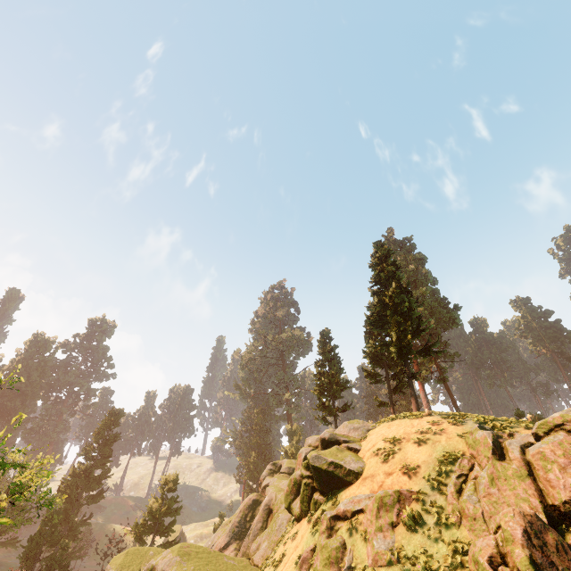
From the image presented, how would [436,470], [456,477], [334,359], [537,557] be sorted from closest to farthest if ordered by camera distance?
[537,557] → [456,477] → [436,470] → [334,359]

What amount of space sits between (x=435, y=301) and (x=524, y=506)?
45400 millimetres

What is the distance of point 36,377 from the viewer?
7038cm

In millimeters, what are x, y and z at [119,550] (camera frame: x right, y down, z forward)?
(-21394, 34311, 36906)

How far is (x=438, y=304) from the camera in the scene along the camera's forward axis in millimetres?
48594

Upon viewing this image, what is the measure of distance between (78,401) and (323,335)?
7598 centimetres

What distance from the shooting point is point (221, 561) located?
18547 millimetres

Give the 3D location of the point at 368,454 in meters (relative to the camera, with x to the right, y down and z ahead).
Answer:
(4.30, 8.72, 14.73)

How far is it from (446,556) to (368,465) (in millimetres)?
5365

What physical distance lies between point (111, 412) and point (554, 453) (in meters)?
61.0

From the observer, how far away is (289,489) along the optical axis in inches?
706

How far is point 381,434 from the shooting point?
15.9 m

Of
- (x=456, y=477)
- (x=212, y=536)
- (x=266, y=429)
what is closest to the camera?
(x=456, y=477)

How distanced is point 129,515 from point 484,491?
98.3 meters

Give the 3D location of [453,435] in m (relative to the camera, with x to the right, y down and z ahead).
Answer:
(7.63, 6.82, 12.95)

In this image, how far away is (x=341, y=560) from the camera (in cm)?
1066

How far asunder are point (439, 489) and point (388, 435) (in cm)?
439

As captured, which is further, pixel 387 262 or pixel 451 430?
pixel 387 262

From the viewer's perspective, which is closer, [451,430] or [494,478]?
[494,478]

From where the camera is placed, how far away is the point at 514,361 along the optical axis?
78625 millimetres

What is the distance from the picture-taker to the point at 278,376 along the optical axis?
67.6 meters

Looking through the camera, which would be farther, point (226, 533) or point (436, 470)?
point (226, 533)

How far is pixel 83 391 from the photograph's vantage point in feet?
261
